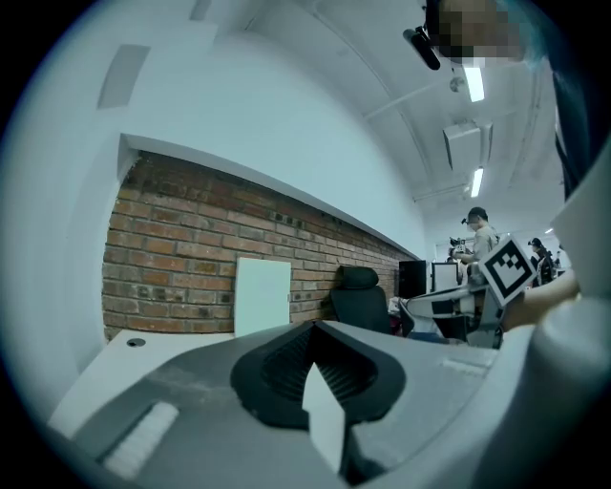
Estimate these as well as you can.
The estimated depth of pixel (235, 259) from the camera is 1.9 feet.
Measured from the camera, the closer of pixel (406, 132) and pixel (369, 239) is pixel (369, 239).
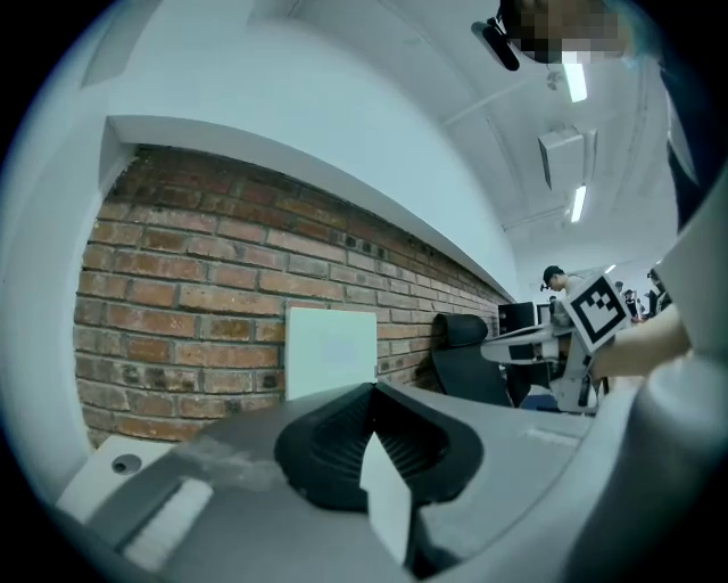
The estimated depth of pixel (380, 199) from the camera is 1.6 feet.
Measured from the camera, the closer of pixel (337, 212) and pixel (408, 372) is pixel (337, 212).
